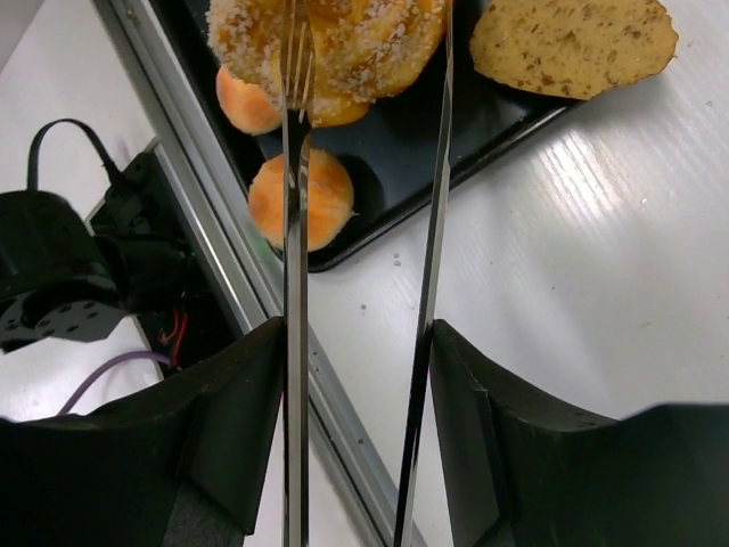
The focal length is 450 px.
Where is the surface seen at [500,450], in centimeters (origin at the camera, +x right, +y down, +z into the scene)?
(1.8, 2.6, 6.5)

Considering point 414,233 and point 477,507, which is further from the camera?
point 414,233

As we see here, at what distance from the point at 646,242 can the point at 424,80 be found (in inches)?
6.04

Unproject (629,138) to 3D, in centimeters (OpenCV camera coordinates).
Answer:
(12.9, -6.7, 22.5)

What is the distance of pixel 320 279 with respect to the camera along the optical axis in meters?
0.315

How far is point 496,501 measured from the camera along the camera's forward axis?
2.63 inches

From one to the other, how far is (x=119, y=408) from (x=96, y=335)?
26.3 centimetres

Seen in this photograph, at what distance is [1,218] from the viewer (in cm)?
24.4

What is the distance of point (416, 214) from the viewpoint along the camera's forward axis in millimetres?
279

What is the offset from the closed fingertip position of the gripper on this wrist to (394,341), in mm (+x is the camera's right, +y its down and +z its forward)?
(19, 27, 144)

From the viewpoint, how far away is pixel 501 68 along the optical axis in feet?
0.739

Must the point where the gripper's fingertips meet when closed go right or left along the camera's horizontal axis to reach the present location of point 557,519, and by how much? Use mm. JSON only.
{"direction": "right", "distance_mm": 28}

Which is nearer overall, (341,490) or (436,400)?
(436,400)

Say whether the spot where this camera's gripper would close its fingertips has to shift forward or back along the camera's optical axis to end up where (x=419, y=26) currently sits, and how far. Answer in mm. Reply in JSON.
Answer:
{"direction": "forward", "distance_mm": 39}

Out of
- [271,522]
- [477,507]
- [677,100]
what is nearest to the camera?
[477,507]

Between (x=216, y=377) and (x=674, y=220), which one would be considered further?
(x=674, y=220)

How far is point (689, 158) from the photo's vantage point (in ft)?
0.704

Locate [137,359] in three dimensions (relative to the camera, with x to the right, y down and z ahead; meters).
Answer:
(-0.219, 0.082, 0.410)

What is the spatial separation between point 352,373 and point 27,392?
0.430m

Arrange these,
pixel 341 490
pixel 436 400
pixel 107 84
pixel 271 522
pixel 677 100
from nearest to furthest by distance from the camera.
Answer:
pixel 436 400
pixel 677 100
pixel 341 490
pixel 271 522
pixel 107 84

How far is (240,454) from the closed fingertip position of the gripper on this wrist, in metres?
0.059

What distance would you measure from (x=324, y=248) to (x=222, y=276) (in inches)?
4.16

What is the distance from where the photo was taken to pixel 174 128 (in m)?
0.377

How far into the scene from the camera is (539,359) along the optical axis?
0.253m

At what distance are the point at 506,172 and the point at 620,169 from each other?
0.057 metres

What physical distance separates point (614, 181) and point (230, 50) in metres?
0.202

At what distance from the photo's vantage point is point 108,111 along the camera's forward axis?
39.8cm
